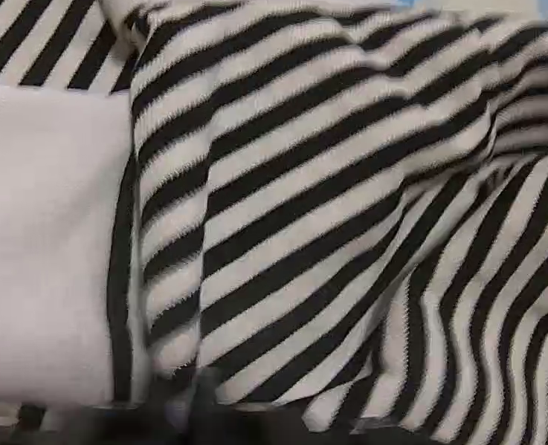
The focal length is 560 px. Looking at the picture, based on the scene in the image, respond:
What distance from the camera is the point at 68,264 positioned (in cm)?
15.6

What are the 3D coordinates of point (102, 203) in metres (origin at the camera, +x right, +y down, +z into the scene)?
(-0.053, -0.006, 0.165)

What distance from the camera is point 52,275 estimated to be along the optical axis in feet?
0.504

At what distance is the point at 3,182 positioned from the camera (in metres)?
0.157

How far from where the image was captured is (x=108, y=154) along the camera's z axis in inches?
6.69

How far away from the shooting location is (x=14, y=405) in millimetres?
140

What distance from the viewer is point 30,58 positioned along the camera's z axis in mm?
178

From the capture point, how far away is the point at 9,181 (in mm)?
158

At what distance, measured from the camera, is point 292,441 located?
0.300 ft

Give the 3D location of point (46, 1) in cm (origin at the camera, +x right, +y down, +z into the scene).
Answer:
(-8.4, -8.6, 18.7)

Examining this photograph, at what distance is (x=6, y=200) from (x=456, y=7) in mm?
265
